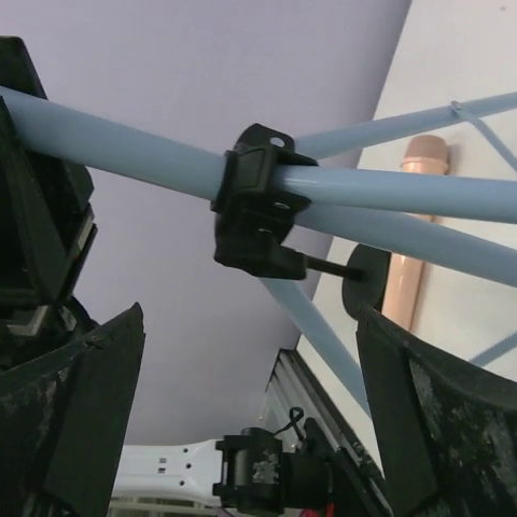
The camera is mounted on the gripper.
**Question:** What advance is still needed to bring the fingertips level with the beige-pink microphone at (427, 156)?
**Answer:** 28.6 cm.

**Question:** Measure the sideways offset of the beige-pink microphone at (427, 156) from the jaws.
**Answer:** 17.5 cm right.

